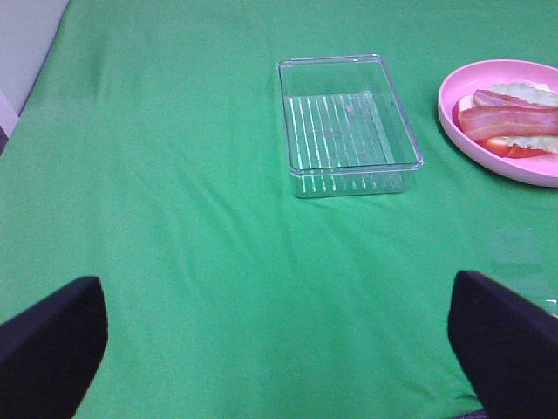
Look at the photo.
The spot at 523,336 is at a depth of 9.0cm.
Measured from the camera, the plate at 450,123 is 49.2cm away.
Comparing how far the spot at 402,223 and the spot at 467,302 are from the camera, the farther is the spot at 402,223.
Of the spot at 92,313 and the tray at 349,179, the one in front from the camera's view is the spot at 92,313.
In camera coordinates, the spot at 168,109 has a depth of 55.2cm.
From the lens, the spot at 433,386 is about 34.0cm away.
